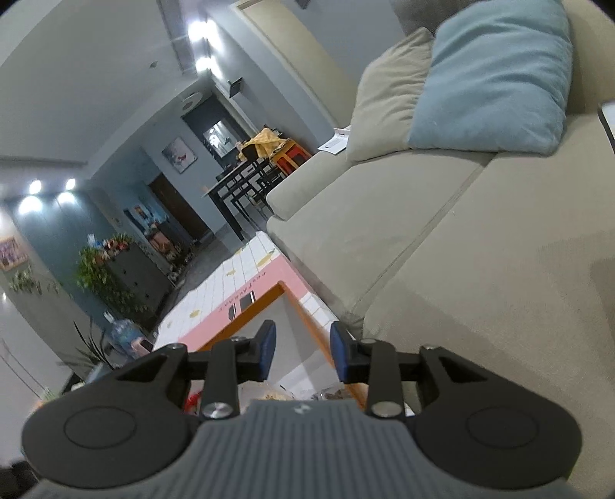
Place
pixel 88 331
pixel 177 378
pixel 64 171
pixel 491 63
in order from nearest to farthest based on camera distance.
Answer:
pixel 177 378, pixel 491 63, pixel 88 331, pixel 64 171

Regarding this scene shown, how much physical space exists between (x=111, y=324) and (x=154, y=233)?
10.932 ft

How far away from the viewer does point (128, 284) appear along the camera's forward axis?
2.90 metres

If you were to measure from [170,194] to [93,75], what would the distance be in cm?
342.3

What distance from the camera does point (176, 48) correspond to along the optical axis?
2.80m

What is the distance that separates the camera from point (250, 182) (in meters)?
4.17

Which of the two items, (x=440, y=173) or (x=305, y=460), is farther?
(x=440, y=173)

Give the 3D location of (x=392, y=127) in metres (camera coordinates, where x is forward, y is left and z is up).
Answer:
(0.756, -0.257, 0.390)

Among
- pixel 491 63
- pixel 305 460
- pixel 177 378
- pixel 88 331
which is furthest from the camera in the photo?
pixel 88 331

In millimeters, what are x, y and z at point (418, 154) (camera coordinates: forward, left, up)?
(664, -292, 271)

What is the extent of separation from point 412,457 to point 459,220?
1.352ft

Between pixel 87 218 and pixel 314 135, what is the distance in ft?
11.53

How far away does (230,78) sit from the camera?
10.561 ft

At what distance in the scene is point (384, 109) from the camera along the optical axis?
2.594 ft

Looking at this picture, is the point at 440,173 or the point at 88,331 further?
the point at 88,331

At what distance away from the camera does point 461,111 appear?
1.524ft

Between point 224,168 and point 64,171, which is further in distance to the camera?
point 224,168

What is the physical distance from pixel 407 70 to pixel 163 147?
16.822 feet

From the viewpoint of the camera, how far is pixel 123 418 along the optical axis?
0.05 meters

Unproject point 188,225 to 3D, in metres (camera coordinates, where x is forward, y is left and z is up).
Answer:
(5.742, 2.477, 0.732)

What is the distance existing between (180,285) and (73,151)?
268.0 centimetres

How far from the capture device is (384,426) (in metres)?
0.05

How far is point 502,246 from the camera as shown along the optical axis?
0.28 meters
